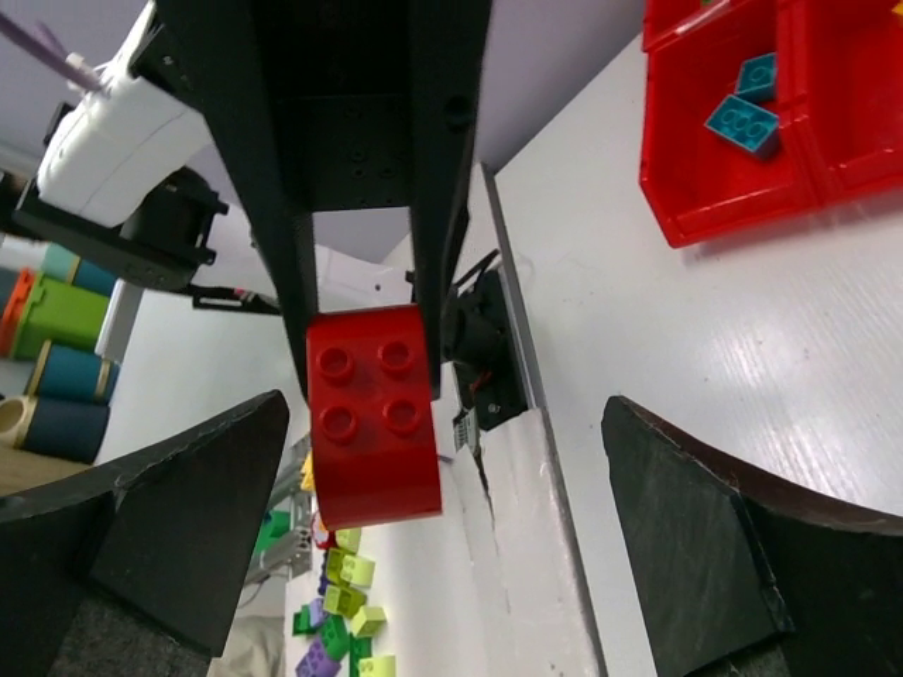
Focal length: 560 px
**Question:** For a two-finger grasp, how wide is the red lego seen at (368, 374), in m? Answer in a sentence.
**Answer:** To fit around the red lego seen at (368, 374), the fingers should spread 0.031 m.

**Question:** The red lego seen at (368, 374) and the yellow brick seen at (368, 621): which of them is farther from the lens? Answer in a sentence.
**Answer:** Between the red lego seen at (368, 374) and the yellow brick seen at (368, 621), the more distant from the lens is the yellow brick.

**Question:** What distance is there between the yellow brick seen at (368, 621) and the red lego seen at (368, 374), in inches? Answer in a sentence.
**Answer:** The straight-line distance between the yellow brick seen at (368, 621) and the red lego seen at (368, 374) is 25.8 in.

